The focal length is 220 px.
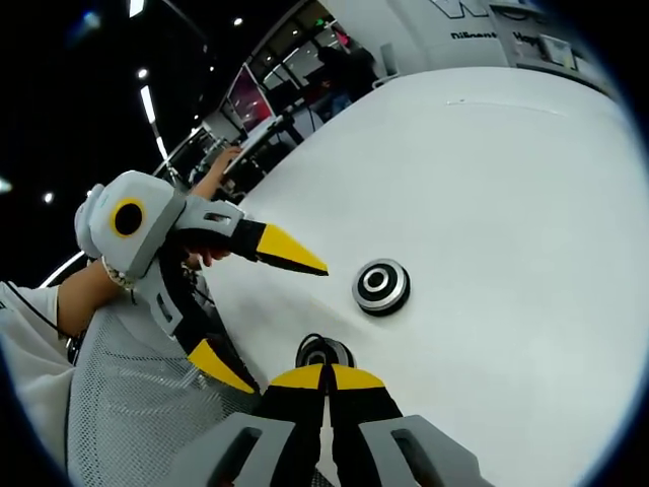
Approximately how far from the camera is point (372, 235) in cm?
20.6

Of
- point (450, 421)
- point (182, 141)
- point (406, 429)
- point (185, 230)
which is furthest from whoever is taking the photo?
point (182, 141)

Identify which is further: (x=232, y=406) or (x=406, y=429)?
(x=232, y=406)

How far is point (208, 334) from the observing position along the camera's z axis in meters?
0.121

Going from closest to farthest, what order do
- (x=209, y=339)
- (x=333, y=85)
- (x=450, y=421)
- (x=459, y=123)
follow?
(x=450, y=421), (x=209, y=339), (x=459, y=123), (x=333, y=85)

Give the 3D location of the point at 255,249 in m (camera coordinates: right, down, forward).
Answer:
(-0.046, -0.005, 0.131)

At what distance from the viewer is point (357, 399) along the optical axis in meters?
0.069

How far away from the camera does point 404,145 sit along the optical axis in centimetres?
27.8

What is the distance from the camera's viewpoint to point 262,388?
16.8 centimetres

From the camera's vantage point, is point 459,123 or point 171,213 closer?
point 171,213

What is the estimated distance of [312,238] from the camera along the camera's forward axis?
256 mm

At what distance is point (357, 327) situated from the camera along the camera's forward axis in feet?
0.519

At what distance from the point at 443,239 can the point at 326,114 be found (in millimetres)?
1964

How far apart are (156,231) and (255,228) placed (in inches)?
3.07

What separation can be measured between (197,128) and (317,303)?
5163 mm

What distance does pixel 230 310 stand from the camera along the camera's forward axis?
0.265 m

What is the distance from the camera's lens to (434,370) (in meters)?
0.109

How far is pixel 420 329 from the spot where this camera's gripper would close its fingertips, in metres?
0.061

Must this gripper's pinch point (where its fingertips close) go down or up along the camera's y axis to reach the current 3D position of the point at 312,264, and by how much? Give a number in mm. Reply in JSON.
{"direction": "up", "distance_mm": 58}

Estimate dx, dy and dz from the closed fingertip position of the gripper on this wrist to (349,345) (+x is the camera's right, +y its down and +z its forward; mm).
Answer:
(13, 5, 27)

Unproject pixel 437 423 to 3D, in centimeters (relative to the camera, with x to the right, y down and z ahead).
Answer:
(6.6, 9.9, 8.6)

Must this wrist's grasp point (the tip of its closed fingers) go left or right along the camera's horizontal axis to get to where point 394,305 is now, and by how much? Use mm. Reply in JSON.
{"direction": "right", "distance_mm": 42}

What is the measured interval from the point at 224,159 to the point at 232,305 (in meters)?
0.506

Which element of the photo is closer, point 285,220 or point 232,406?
point 232,406

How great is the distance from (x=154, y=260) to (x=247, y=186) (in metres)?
3.180

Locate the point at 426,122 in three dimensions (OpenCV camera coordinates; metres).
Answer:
(0.174, -0.237, 0.292)

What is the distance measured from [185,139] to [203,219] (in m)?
5.060
